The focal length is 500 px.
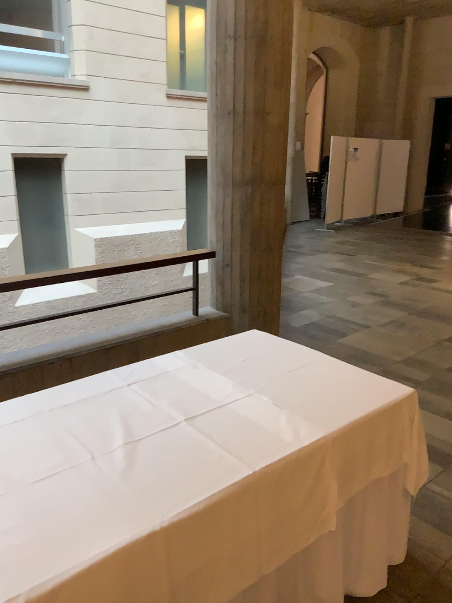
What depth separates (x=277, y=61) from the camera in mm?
3129

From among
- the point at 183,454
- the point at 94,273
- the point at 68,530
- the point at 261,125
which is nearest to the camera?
the point at 68,530

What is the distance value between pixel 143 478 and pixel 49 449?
31cm

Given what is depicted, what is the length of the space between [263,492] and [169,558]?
32cm

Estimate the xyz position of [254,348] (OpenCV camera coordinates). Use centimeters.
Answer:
(13, 23, 217)

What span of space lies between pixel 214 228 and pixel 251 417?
194cm

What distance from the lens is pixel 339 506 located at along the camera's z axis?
1.65 meters

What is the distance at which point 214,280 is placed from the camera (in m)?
3.48

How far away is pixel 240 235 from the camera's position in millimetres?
3352

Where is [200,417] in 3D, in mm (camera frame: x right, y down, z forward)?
(-81, 396, 1627)

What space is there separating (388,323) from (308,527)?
11.3 ft

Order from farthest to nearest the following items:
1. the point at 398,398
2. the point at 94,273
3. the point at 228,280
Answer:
1. the point at 228,280
2. the point at 94,273
3. the point at 398,398

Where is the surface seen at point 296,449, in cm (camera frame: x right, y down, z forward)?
(21, 45, 145)

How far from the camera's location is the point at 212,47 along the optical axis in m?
3.03

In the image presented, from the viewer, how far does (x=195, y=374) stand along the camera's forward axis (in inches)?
76.3

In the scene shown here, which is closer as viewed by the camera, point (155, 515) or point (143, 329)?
point (155, 515)

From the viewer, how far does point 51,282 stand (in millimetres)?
2734

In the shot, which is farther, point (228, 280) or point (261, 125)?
point (228, 280)

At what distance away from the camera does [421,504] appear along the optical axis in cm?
233

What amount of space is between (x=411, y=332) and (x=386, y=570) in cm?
281

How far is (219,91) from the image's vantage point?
309 cm

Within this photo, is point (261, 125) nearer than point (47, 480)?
No

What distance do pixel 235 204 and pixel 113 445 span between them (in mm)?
2150
